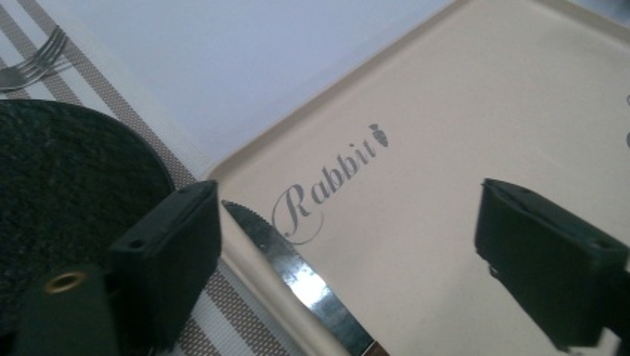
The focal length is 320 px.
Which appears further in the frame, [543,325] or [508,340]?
[508,340]

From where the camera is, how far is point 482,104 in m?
0.241

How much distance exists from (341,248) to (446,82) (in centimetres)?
16.2

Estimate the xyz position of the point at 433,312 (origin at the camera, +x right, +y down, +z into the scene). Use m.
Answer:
(0.059, 0.068, 0.162)

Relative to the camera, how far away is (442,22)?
290 mm

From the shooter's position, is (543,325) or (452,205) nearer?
(543,325)

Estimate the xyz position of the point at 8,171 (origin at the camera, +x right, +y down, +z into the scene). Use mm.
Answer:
(-168, -4, 175)

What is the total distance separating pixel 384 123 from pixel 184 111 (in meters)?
0.138

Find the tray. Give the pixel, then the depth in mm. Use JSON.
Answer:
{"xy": [446, 149], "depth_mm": 217}

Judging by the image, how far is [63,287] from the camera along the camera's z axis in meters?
0.063

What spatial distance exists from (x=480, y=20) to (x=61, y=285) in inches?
13.98

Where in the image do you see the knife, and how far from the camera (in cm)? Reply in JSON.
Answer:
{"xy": [300, 279], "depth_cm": 16.6}

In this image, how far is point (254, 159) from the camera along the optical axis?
0.200 meters

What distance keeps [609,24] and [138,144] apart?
0.396m

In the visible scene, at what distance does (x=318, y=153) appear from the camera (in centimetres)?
20.7

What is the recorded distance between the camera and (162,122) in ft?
0.711

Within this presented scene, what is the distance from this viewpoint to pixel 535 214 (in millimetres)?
73

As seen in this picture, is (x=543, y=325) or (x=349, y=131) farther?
(x=349, y=131)

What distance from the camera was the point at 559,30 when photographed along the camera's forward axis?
29.6 cm
